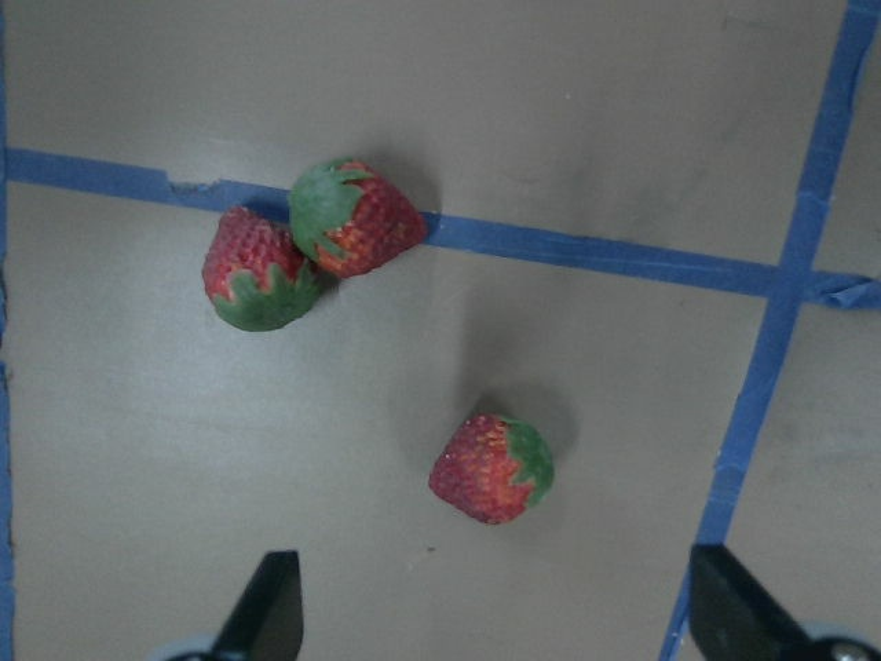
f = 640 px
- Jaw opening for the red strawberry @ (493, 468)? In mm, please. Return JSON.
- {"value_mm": 30}
